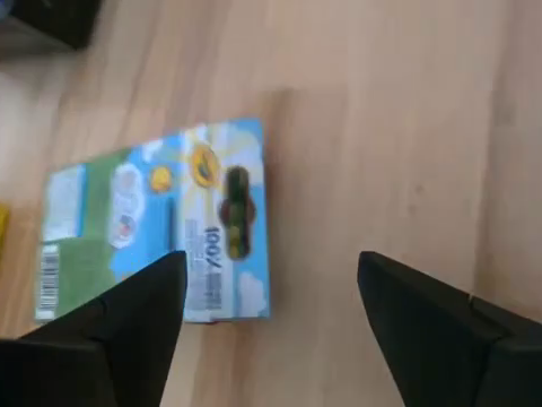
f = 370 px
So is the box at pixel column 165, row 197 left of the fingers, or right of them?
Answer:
Left
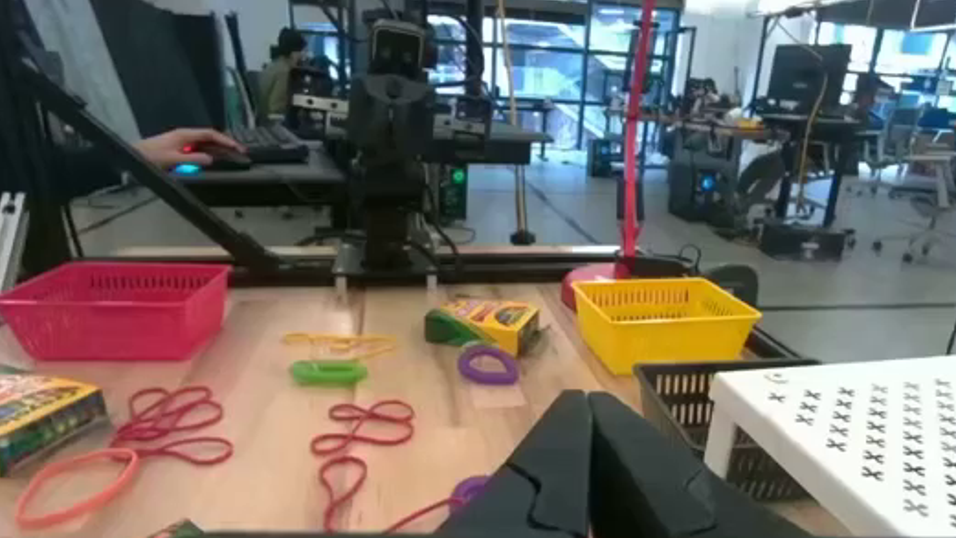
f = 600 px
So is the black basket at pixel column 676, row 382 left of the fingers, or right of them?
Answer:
Right
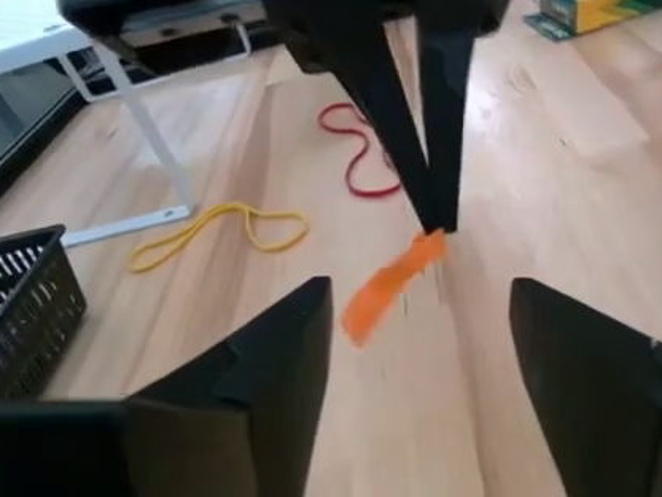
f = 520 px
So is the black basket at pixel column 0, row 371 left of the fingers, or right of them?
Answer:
Left
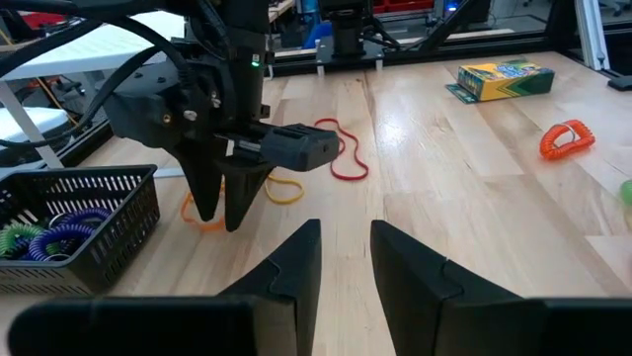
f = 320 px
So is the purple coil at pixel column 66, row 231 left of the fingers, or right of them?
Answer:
Left
